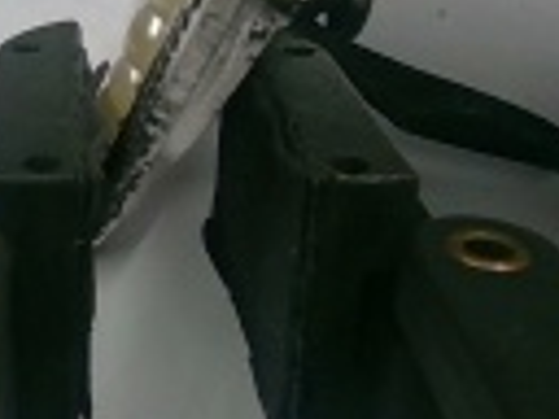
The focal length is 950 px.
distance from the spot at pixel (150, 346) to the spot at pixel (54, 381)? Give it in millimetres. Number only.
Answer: 59
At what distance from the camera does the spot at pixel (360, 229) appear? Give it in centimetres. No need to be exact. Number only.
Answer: 9
